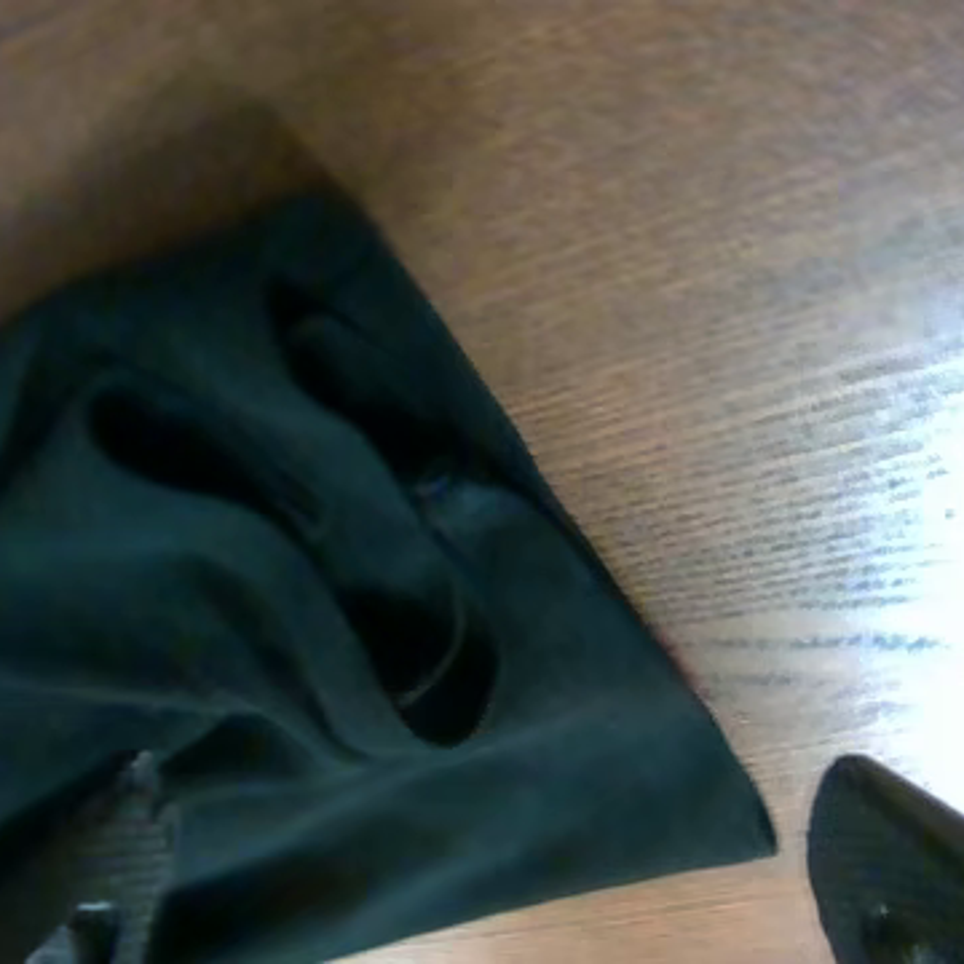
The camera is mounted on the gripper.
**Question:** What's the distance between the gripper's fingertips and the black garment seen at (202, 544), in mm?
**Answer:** Roughly 86 millimeters.

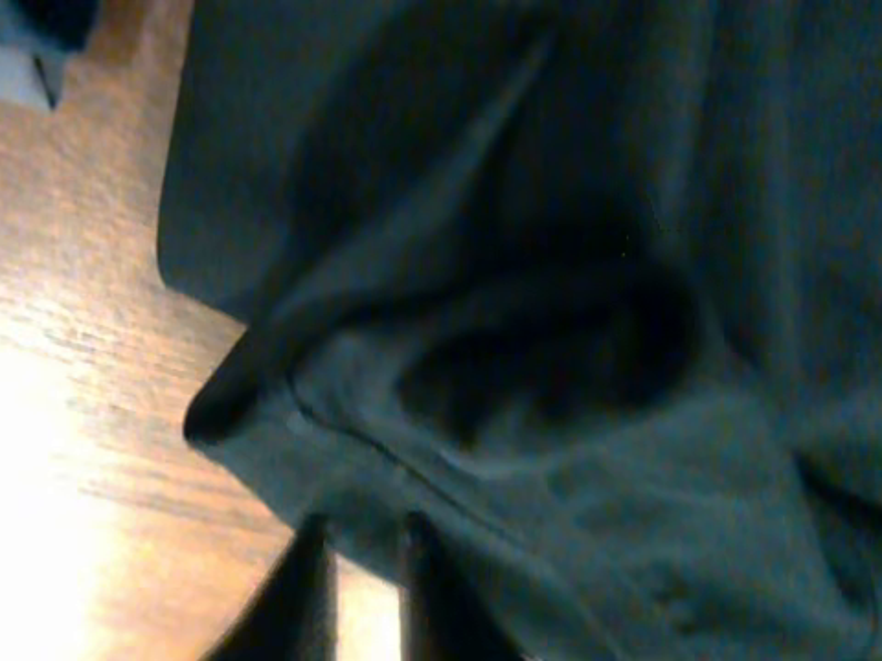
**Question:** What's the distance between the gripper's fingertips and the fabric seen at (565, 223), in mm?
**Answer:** Roughly 85 millimeters.

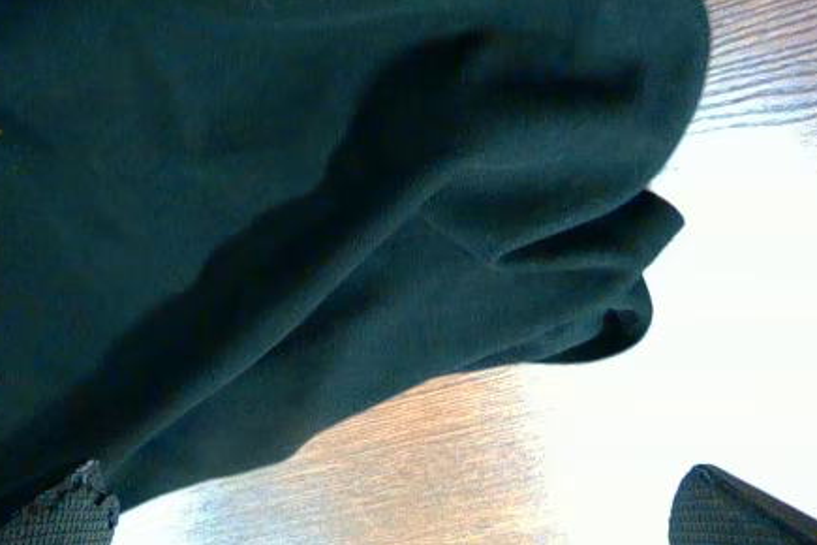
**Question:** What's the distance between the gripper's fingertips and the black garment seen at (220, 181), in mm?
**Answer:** Roughly 184 millimeters.

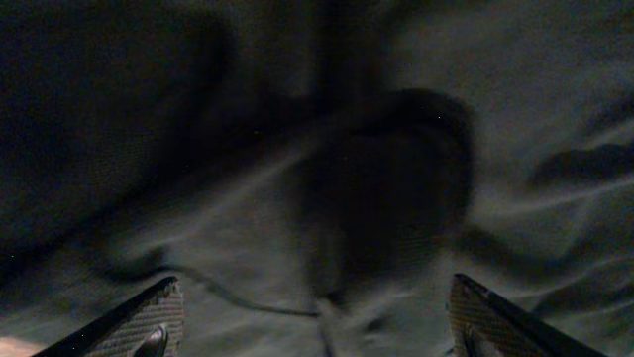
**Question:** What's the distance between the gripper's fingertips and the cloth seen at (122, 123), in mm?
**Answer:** Roughly 82 millimeters.

